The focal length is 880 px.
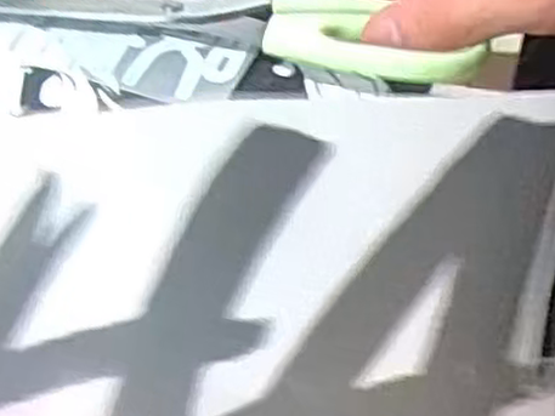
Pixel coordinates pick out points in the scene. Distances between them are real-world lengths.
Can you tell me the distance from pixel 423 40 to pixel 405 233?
0.691 feet

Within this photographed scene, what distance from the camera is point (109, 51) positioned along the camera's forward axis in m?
0.306

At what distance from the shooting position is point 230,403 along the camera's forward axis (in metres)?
0.074

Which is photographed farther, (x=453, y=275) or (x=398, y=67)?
(x=398, y=67)

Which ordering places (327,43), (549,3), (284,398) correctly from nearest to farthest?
(284,398) → (549,3) → (327,43)

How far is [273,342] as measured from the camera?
0.248ft

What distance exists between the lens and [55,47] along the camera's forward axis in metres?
0.304

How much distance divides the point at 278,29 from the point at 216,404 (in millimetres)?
235

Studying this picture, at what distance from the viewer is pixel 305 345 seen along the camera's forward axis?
0.075 metres

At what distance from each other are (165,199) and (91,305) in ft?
0.038

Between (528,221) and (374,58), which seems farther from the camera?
(374,58)

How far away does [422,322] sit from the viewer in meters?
0.076

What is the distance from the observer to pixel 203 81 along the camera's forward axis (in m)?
0.299

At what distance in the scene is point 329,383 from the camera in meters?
0.074

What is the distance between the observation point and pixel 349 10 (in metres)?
0.303

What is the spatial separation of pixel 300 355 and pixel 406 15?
223 millimetres

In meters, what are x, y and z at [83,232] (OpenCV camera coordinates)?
(-0.018, 0.002, 0.083)

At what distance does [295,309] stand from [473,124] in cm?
2.4

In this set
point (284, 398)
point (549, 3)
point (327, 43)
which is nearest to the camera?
point (284, 398)

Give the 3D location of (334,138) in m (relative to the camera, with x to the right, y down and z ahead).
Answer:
(0.005, -0.007, 0.083)

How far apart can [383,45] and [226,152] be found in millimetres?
207

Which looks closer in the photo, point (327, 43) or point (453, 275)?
point (453, 275)

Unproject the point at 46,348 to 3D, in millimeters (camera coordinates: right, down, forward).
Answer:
(-20, 12, 79)
